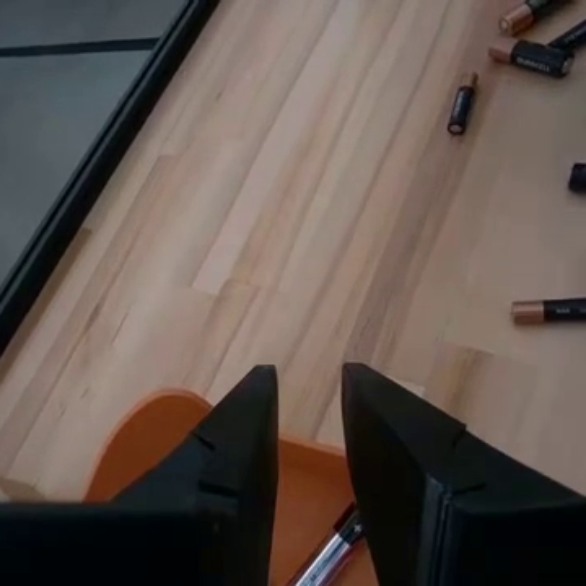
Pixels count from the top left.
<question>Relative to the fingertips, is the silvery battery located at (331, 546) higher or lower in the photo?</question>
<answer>lower</answer>
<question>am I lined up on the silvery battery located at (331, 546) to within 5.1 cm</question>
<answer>nope</answer>
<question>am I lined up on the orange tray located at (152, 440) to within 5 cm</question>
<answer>nope</answer>
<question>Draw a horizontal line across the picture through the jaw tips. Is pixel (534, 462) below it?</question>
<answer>yep</answer>
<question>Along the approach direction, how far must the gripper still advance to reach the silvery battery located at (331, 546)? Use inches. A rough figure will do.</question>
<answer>around 3 in</answer>
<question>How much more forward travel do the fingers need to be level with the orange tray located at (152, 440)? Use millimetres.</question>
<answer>around 94 mm</answer>
